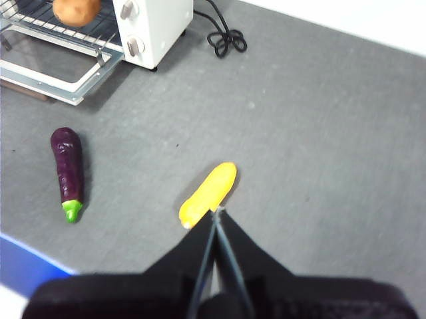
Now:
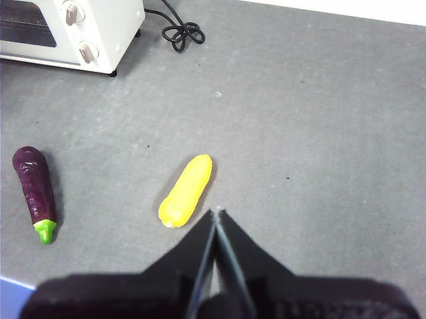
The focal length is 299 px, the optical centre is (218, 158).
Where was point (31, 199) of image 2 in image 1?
[63, 179]
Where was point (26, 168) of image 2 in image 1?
[63, 148]
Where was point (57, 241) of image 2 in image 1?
[81, 222]
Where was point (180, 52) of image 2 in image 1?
[220, 58]
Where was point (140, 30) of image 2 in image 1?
[185, 30]
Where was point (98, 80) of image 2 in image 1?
[139, 73]
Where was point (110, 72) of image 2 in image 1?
[151, 67]
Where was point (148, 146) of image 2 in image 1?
[177, 145]
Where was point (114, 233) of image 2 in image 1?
[134, 224]
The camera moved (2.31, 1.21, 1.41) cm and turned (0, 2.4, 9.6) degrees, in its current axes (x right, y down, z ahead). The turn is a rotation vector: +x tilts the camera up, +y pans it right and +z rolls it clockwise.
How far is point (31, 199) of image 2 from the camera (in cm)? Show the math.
In image 1: (63, 179)
Lens distortion: small
With the camera's turn undone = (63, 179) rotated by (0, -2.4, -9.6) degrees = (53, 207)
Parallax in x = 53 - 31 = 22 px
Pixels from centre = 53 - 218 = -165 px
Depth = (focal length · move right - pixels from centre · move ahead) / parallax = (299 · 2.31 - (-165) · 1.41) / 22 = (690.69 - (-232.65)) / 22 = 923.34 / 22 = 42.0 cm
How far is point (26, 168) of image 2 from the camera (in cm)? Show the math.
In image 1: (63, 148)
Lens distortion: small
With the camera's turn undone = (63, 148) rotated by (0, -2.4, -9.6) degrees = (47, 175)
Parallax in x = 47 - 26 = 21 px
Pixels from centre = 47 - 218 = -171 px
Depth = (focal length · move right - pixels from centre · move ahead) / parallax = (299 · 2.31 - (-171) · 1.41) / 21 = (690.69 - (-241.11)) / 21 = 931.8 / 21 = 44.4 cm
